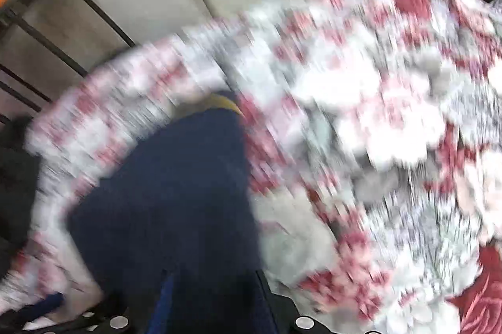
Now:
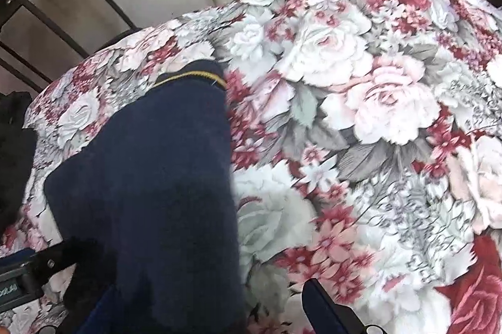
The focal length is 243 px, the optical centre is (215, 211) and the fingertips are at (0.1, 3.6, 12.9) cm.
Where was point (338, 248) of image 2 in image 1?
[357, 268]
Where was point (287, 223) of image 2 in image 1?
[308, 248]
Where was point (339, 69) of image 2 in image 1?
[349, 90]
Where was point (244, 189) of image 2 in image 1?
[266, 216]
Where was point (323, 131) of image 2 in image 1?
[338, 155]
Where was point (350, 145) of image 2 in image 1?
[363, 168]
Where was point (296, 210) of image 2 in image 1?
[317, 235]
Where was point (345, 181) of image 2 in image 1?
[360, 204]
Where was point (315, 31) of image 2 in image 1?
[324, 51]
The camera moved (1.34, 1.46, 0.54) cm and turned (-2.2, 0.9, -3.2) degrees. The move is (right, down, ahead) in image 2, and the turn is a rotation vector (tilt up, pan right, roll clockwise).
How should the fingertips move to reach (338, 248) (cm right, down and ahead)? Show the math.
In image 1: (357, 268)
Lens distortion: too large to triangulate
Depth ≈ 13.1 cm
Right of the camera ≈ 7.4 cm
Down from the camera ≈ 2.2 cm
From the fingertips = (right, down, depth) - fingertips = (7.4, 2.2, 13.1) - (0.1, 3.6, 12.9) = (7.3, -1.4, 0.2) cm
Would closing now pinch that exact spot? no
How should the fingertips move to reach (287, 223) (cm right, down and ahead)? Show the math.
In image 1: (308, 248)
Lens distortion: too large to triangulate
Depth ≈ 15.0 cm
Right of the camera ≈ 4.6 cm
Down from the camera ≈ 0.7 cm
From the fingertips = (right, down, depth) - fingertips = (4.6, 0.7, 15.0) - (0.1, 3.6, 12.9) = (4.5, -2.9, 2.1) cm
Would closing now pinch that exact spot? no
